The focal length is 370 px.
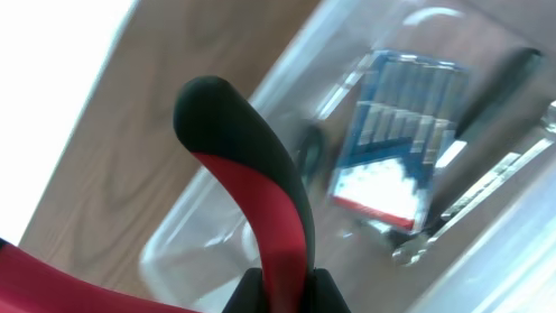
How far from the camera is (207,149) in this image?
0.065 metres

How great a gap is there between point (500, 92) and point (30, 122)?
0.442 metres

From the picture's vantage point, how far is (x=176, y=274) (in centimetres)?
27.5

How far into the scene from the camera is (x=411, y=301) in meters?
0.285

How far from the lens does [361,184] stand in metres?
0.287

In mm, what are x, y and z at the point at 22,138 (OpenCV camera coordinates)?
(-268, -19, 390)

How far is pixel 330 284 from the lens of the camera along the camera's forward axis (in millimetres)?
82

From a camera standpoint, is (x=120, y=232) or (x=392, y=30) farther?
(x=120, y=232)

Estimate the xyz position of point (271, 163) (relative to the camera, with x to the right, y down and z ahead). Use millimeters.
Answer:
(-1, 1, 70)

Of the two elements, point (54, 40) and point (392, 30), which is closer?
point (392, 30)

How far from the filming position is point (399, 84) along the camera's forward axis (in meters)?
0.296

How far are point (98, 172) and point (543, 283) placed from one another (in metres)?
0.439

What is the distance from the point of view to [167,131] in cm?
38.9

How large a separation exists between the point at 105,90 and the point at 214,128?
0.413m

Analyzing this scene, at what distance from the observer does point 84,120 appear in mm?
436

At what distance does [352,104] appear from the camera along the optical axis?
312mm

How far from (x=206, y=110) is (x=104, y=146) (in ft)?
1.323

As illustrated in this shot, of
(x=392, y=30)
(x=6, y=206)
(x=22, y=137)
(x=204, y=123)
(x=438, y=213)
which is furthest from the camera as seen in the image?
(x=6, y=206)

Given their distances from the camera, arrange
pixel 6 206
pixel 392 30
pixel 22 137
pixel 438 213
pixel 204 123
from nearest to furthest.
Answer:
pixel 204 123
pixel 438 213
pixel 392 30
pixel 22 137
pixel 6 206

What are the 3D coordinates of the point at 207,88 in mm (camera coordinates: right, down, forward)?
(-12, -12, 64)

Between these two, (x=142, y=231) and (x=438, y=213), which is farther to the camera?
(x=142, y=231)

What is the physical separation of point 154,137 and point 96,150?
8.3 centimetres

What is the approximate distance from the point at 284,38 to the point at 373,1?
88mm
